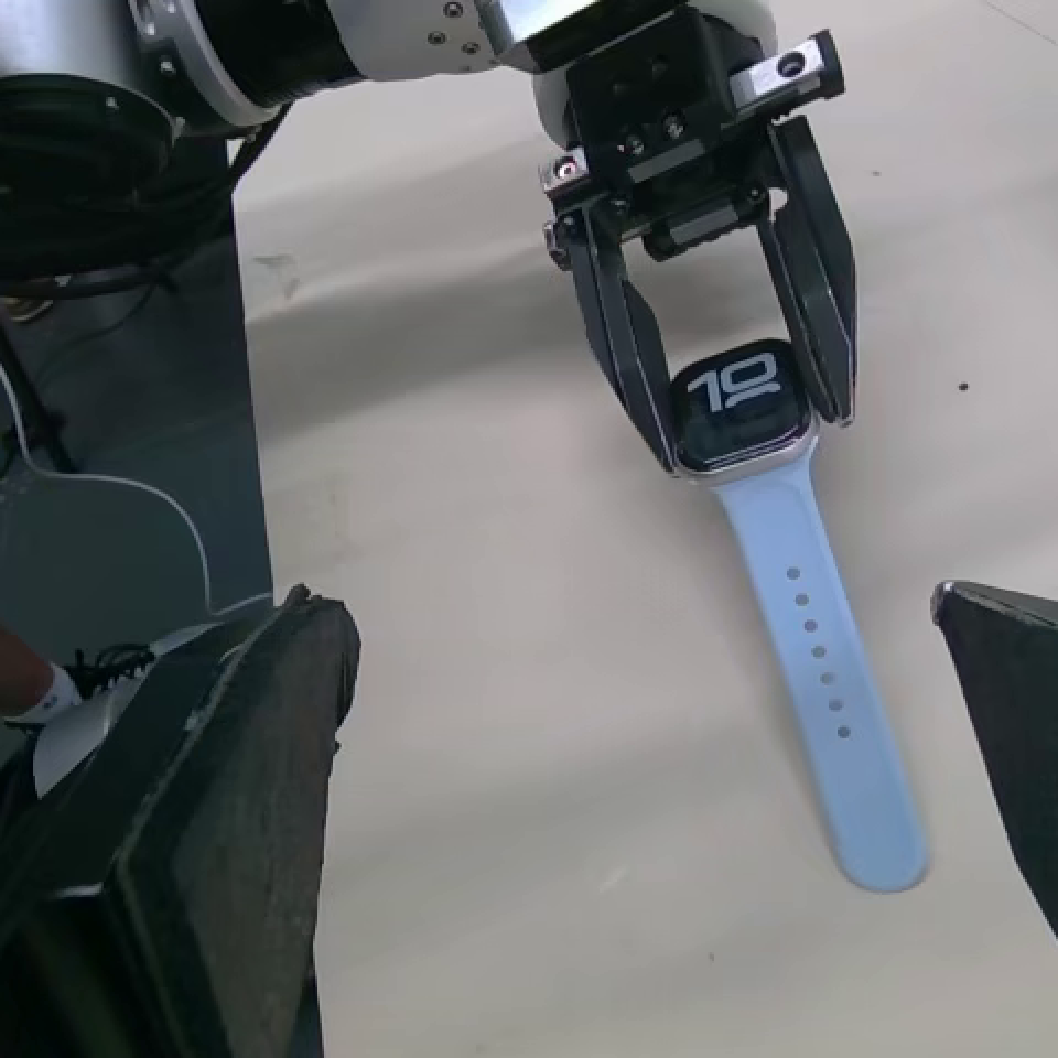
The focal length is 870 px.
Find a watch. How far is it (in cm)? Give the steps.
Location: (746, 419)
Endpoints: (726, 354), (862, 886)
Size in pixels = sqrt((862 - 726)**2 + (886 - 354)**2) = 549 px
Physical size ~ 13.3 cm
Distance = focal length * physical size / size in pixels = 870 * 13.3 / 549 = 21.1 cm
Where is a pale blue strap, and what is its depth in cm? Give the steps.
Location: (878, 836)
Endpoints: (765, 473), (884, 891)
Size in pixels = sqrt((884 - 765)**2 + (891 - 473)**2) = 435 px
Physical size ~ 10.4 cm
Distance = focal length * physical size / size in pixels = 870 * 10.4 / 435 = 20.8 cm
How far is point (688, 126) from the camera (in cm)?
20.9
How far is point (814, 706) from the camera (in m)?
0.216
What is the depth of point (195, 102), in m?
0.259
